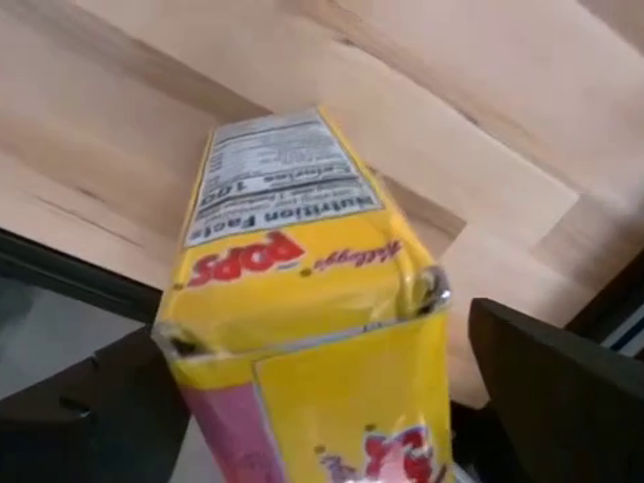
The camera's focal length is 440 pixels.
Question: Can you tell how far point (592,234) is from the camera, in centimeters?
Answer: 21.0 cm

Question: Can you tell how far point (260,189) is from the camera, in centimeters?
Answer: 9.2 cm

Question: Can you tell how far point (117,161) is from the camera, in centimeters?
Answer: 16.7 cm

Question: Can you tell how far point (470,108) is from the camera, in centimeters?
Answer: 17.3 cm

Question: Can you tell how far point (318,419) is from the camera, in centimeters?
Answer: 6.4 cm

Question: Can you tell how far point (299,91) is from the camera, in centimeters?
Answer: 16.2 cm

